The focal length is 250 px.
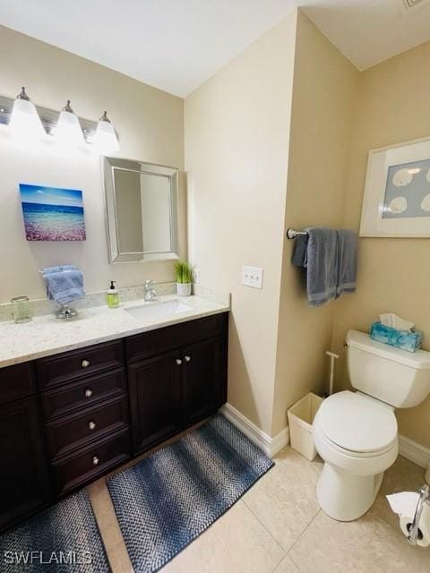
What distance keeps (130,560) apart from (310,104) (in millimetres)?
2289

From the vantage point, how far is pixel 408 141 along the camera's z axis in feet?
4.56

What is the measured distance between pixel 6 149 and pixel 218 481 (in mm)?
2137

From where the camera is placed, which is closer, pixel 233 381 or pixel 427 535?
pixel 427 535

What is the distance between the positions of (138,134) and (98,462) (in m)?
2.05

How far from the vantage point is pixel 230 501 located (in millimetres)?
1279

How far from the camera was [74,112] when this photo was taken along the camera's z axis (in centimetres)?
147

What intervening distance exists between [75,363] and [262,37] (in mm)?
1901

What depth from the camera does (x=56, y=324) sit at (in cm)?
136

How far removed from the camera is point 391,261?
153 cm

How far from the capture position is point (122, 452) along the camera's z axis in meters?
1.42

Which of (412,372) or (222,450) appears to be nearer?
(412,372)

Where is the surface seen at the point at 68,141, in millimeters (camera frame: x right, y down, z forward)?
(-872, -861, 1472)

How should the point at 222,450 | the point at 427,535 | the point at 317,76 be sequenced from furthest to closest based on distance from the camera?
the point at 222,450, the point at 317,76, the point at 427,535

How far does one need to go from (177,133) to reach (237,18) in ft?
2.69

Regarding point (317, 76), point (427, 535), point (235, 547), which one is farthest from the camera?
point (317, 76)

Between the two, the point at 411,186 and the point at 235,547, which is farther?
the point at 411,186

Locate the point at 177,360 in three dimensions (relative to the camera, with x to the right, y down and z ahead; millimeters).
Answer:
(-231, 459, 1535)

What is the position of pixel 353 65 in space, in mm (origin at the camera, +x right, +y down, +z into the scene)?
(839, -1339, 1499)

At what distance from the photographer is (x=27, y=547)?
1.08m

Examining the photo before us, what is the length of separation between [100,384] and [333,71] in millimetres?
2116

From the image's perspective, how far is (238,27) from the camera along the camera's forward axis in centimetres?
125

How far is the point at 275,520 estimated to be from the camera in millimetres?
1205
